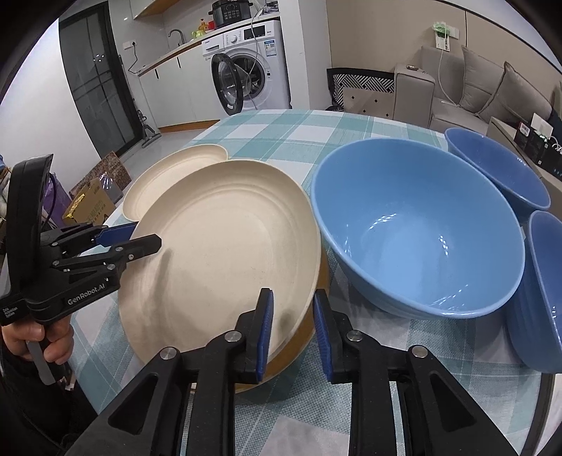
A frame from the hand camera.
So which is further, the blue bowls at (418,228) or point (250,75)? point (250,75)
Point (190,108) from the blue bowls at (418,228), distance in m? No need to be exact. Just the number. 2.20
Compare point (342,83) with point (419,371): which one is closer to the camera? point (419,371)
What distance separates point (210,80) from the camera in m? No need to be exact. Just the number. 1.28
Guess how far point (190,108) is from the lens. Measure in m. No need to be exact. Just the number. 1.60
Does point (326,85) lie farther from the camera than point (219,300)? yes
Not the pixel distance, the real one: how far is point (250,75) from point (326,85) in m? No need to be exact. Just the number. 0.59
